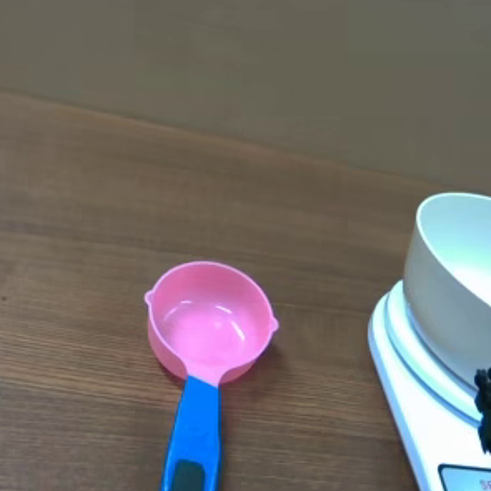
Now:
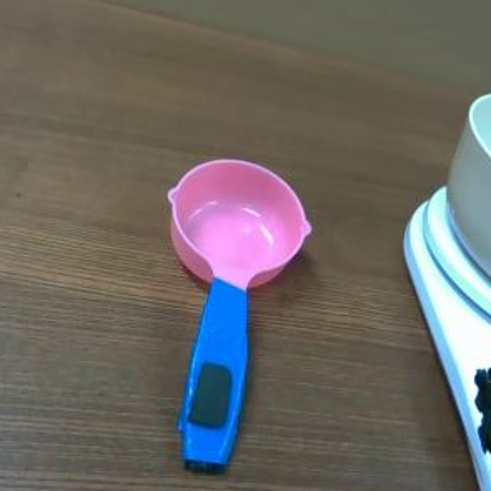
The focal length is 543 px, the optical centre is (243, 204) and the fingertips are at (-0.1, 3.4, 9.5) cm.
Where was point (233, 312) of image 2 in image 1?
[206, 408]
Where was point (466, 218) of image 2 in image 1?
[421, 313]
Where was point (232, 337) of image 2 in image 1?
[205, 433]
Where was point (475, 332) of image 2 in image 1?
[436, 420]
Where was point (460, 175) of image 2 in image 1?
[412, 273]
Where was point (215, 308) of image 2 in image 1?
[189, 405]
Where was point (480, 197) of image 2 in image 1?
[429, 293]
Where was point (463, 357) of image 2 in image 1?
[426, 445]
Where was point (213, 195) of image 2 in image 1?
[187, 295]
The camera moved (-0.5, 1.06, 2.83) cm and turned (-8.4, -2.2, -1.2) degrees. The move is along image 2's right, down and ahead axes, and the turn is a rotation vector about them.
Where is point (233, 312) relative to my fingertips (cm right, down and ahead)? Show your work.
In image 1: (206, 408)
Lens distortion: small
With the camera's turn undone = (206, 408) rotated by (8.4, 2.2, 1.2) degrees = (225, 320)
Shift in x = 225 - 233 = -8 px, too small to triangulate
Estimated depth ≈ 25.1 cm
Right of the camera = (x - centre x) × depth / focal length = (233 - 243) × 25.1 / 543 = -0.5 cm
Down from the camera = (y - centre y) × depth / focal length = (312 - 204) × 25.1 / 543 = 5.0 cm
Offset = (right, down, depth) - fingertips = (-0.5, 5.0, 25.1) - (-0.1, 3.4, 9.5) = (-0.4, 1.6, 15.6) cm
If I closed now, would that point be between the fingertips? no
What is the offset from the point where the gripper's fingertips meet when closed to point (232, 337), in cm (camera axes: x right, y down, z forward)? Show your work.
In image 1: (205, 433)
Lens distortion: small
With the camera's turn undone = (205, 433) rotated by (8.4, 2.2, 1.2) degrees = (224, 343)
Shift in x = 224 - 232 = -8 px, too small to triangulate
Estimated depth ≈ 24.3 cm
Right of the camera = (x - centre x) × depth / focal length = (232 - 243) × 24.3 / 543 = -0.5 cm
Down from the camera = (y - centre y) × depth / focal length = (337 - 204) × 24.3 / 543 = 6.0 cm
Offset = (right, down, depth) - fingertips = (-0.5, 6.0, 24.3) - (-0.1, 3.4, 9.5) = (-0.4, 2.6, 14.8) cm
If I closed now, would that point be between the fingertips? no
